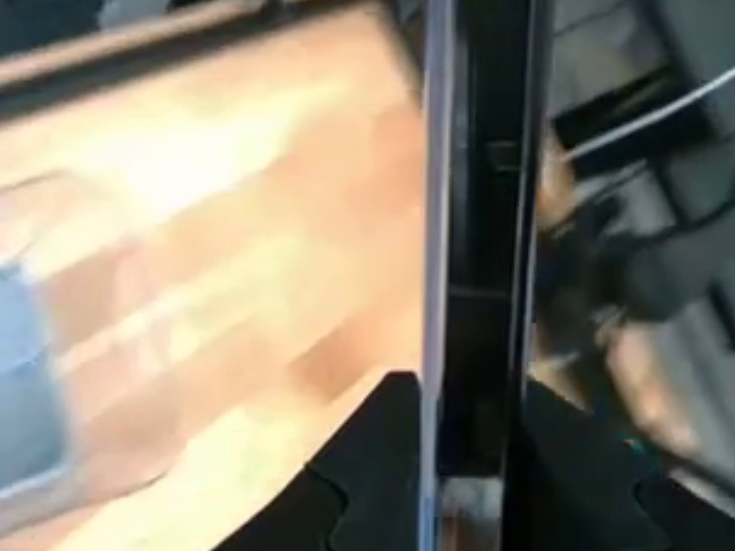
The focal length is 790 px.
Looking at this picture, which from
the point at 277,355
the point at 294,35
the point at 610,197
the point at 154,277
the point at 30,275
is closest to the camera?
the point at 30,275

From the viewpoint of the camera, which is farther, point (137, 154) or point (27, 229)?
point (137, 154)

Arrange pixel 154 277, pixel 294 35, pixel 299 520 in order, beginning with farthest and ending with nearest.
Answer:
pixel 294 35, pixel 154 277, pixel 299 520

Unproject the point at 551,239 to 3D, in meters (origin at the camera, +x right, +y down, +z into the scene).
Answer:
(0.201, -0.040, 0.864)

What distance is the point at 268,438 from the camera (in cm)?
57.9

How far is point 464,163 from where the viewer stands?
7.4 centimetres

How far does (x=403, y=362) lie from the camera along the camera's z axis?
69.4 centimetres

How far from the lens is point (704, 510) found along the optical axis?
66mm

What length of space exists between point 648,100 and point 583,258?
0.337 metres

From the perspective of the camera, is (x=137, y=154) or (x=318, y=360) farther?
(x=318, y=360)

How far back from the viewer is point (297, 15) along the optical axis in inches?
27.36

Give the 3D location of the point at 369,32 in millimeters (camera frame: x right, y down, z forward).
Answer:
(2, -240, 773)

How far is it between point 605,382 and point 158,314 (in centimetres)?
52.7

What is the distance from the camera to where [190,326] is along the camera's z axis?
21.89 inches

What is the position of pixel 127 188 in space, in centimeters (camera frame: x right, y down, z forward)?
(-16.9, -6.2, 54.8)

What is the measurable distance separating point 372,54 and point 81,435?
0.463m

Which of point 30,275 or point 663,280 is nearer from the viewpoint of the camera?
point 30,275

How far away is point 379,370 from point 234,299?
0.152 m

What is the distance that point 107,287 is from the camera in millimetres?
521

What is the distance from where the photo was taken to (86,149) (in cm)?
53.3

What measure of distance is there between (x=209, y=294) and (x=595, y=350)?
474mm

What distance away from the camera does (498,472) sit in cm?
8.3

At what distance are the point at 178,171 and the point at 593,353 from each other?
506 millimetres
